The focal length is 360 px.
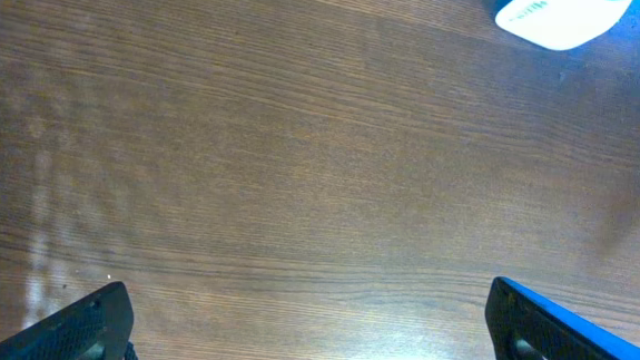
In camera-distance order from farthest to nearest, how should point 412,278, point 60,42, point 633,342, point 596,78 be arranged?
point 633,342
point 596,78
point 412,278
point 60,42

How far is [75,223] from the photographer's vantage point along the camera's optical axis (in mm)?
303

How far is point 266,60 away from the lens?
1.063 ft

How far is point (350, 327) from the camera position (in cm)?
35.1

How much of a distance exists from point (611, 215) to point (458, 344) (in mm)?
219

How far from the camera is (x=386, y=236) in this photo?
0.353 meters

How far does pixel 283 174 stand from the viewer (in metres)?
0.332

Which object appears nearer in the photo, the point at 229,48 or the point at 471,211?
the point at 229,48

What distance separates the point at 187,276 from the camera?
1.056 feet

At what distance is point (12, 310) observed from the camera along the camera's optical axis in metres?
0.298

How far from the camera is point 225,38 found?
1.039 feet

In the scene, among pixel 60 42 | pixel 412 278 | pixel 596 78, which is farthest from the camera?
pixel 596 78

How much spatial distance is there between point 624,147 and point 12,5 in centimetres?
60.3

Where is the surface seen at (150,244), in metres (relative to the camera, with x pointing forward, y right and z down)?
(0.315, -0.149, 0.057)

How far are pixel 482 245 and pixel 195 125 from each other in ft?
0.995

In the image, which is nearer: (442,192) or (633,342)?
(442,192)

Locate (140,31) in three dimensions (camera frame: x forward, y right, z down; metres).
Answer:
(0.304, -0.155, -0.128)

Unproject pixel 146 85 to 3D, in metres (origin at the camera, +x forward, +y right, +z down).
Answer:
(0.307, -0.151, -0.082)

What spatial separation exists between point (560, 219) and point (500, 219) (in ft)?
0.232

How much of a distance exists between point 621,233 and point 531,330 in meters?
0.429

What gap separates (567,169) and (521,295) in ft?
1.209

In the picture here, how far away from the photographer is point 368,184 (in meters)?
0.347
